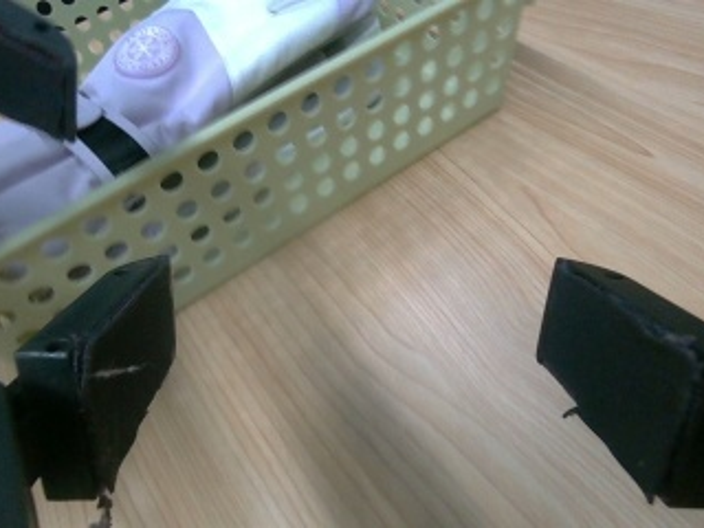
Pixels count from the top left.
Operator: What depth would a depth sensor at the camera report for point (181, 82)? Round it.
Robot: 21 cm.
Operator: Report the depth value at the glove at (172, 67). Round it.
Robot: 21 cm.
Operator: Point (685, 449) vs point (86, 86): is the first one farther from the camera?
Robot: No.
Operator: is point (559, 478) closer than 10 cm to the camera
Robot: No.
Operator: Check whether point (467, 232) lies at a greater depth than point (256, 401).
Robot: Yes.
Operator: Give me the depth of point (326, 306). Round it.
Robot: 21 cm.
